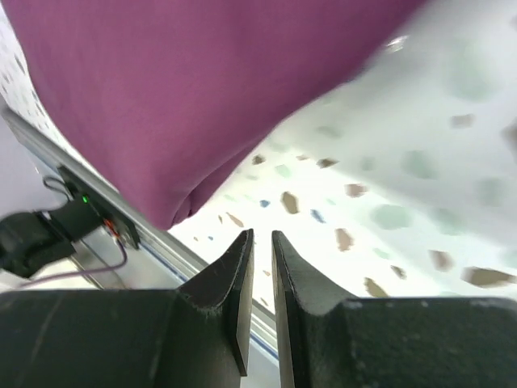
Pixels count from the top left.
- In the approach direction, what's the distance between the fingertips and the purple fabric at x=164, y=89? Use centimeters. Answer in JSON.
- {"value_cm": 2.9}
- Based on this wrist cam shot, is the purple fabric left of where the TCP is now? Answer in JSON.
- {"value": true}
